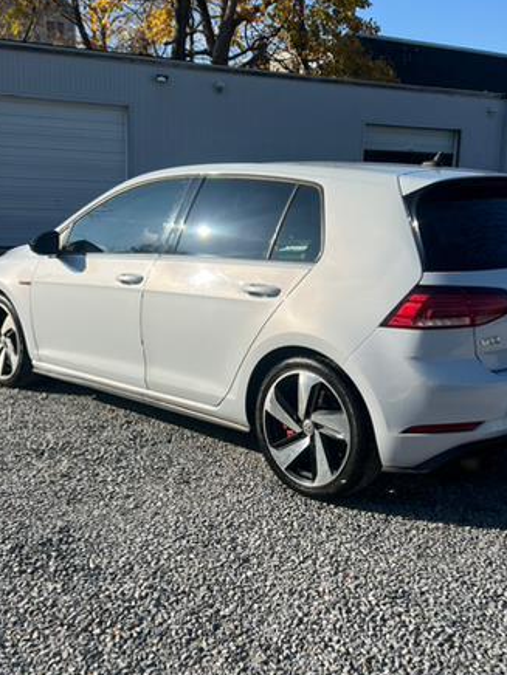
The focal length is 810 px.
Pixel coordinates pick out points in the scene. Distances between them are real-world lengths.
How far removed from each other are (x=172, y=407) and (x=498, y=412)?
190 centimetres

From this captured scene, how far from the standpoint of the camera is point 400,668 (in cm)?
259

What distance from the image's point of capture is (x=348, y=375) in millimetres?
3699

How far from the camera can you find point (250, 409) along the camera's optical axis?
420cm

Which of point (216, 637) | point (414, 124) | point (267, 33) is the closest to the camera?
point (216, 637)

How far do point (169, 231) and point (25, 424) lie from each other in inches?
60.2

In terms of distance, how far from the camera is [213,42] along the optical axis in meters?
27.9

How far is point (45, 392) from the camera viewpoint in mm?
5824

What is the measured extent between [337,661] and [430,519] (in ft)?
4.04

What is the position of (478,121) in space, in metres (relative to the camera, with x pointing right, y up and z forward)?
(5.86, 5.64, 21.04)

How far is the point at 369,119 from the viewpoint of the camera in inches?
762

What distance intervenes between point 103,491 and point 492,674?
2157mm

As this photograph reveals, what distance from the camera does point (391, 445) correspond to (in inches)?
141

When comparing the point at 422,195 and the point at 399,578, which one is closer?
the point at 399,578

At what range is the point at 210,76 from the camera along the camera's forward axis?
17.3 meters

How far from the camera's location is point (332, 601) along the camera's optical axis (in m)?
3.00

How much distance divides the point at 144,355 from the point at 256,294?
3.16ft

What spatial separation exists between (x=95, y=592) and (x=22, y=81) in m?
14.1

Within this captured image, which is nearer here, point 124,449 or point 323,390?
point 323,390

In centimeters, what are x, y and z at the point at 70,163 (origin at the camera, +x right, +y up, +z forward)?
(-361, 344, 1622)

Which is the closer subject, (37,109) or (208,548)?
(208,548)

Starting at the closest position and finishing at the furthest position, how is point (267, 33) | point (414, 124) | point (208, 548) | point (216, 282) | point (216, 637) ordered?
point (216, 637), point (208, 548), point (216, 282), point (414, 124), point (267, 33)

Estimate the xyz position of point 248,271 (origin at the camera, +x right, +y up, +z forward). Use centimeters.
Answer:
(-2, 34, 417)
